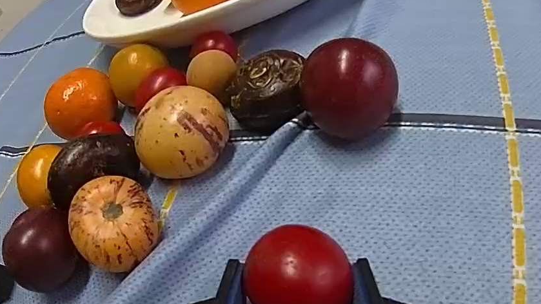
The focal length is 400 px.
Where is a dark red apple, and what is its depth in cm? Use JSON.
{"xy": [350, 80], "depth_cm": 14.5}
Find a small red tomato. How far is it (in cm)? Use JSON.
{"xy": [167, 76], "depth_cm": 19.6}
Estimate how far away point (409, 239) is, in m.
0.134
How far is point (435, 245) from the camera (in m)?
0.129
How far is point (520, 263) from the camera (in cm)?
11.5
